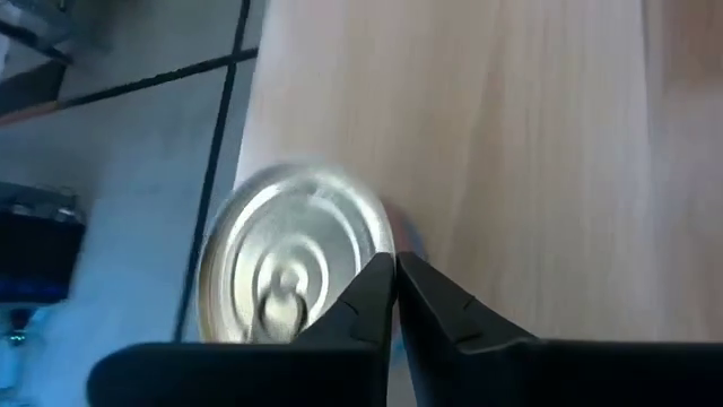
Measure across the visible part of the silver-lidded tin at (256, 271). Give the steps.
Physical size ≈ 8.1 cm
Opposite edges: (199, 322), (358, 182)
Size in the image = √((358 − 199)² + (322 − 182)²) = 212 px
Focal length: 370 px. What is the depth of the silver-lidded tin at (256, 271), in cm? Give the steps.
Depth = focal length × physical size / size in the image = 370 × 8.1 / 212 = 14.1 cm
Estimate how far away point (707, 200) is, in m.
0.224
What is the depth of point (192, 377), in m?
0.035
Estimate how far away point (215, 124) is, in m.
1.905
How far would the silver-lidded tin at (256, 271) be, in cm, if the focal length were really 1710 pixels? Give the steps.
Depth = focal length × physical size / size in the image = 1710 × 8.1 / 212 = 65.3 cm
